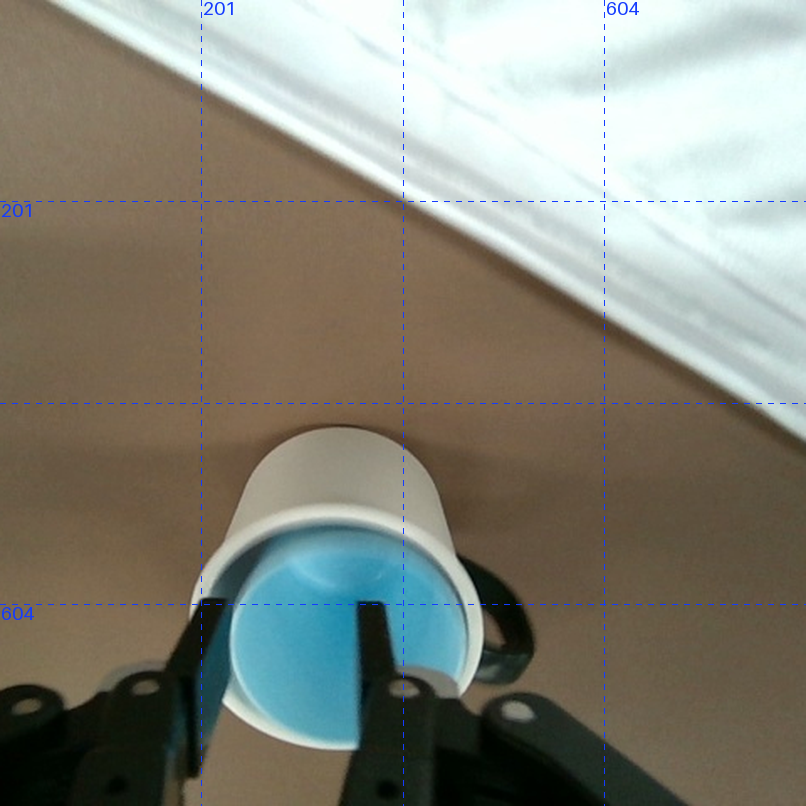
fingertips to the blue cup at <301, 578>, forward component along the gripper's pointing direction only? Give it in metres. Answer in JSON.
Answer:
{"estimate_m": 0.048}
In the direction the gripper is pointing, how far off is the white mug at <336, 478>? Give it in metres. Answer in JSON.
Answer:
{"estimate_m": 0.060}
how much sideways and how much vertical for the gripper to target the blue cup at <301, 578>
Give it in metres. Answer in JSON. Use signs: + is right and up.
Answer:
{"right_m": 0.001, "up_m": 0.003}
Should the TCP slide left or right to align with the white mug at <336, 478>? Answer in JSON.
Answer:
{"estimate": "right"}
